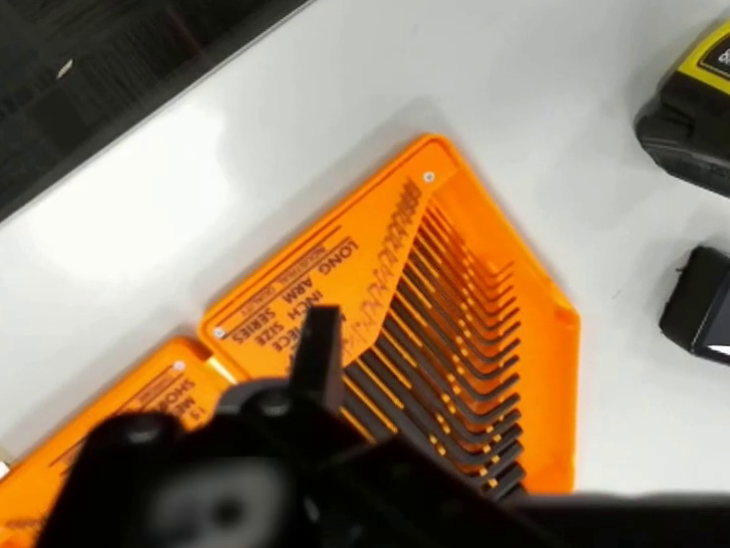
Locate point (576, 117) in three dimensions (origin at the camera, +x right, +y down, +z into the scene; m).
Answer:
(0.094, -0.069, 0.321)

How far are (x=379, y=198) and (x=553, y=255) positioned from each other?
94mm

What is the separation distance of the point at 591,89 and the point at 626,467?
0.662 feet

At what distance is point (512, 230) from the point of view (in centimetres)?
31.8

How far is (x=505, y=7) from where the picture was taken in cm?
30.1

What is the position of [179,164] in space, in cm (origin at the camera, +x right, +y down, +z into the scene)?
(-7.6, -4.5, 30.4)

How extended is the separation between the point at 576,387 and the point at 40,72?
1.224 metres

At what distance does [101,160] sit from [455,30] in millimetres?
154

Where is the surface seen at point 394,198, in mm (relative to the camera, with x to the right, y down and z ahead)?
(12, -32, 304)

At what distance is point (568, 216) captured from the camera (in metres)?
0.336

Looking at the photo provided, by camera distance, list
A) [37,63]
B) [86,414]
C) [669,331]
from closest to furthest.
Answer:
[86,414] → [669,331] → [37,63]

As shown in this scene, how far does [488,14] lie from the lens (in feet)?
0.987

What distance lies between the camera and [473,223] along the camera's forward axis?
0.318 metres

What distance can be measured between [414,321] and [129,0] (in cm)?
114.9

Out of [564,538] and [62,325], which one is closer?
[564,538]

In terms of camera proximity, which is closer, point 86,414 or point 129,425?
point 129,425

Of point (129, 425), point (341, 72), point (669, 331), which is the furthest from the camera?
point (669, 331)

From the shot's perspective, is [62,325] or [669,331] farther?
[669,331]

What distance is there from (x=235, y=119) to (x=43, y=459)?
6.66 inches

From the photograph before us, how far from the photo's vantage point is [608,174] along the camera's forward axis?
1.091 ft

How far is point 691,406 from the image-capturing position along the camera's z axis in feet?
1.260

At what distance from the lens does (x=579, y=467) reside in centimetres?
38.5

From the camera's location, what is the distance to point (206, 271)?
12.61 inches
